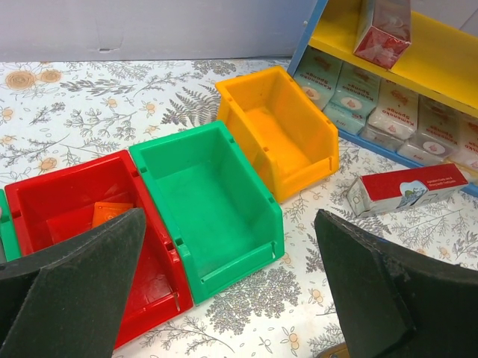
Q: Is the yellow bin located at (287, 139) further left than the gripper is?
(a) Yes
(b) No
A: (b) No
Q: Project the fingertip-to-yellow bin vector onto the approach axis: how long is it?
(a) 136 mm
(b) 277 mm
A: (b) 277 mm
